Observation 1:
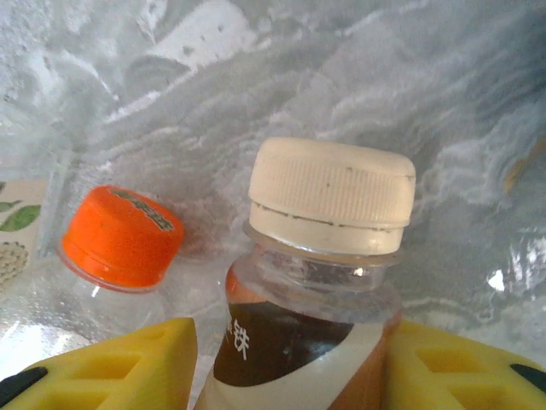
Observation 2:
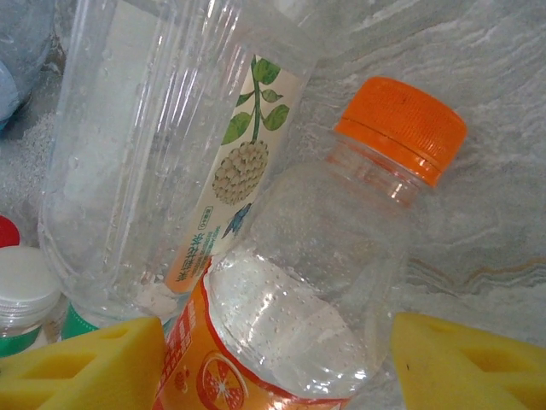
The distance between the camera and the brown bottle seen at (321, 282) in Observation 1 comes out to 70 millimetres.
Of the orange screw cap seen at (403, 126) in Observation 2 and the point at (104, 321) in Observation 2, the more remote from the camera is the point at (104, 321) in Observation 2.
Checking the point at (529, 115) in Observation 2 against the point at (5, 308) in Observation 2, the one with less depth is the point at (529, 115) in Observation 2.
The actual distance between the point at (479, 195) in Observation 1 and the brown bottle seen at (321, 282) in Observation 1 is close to 53 millimetres.
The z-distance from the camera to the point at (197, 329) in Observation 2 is 84 millimetres.
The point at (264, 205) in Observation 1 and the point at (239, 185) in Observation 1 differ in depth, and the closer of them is the point at (264, 205) in Observation 1.
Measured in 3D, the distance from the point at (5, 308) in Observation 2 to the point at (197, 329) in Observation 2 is 138 millimetres.
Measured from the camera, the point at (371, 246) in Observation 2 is 114 millimetres away.
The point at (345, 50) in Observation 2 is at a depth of 114 millimetres.
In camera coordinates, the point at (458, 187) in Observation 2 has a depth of 100 millimetres.
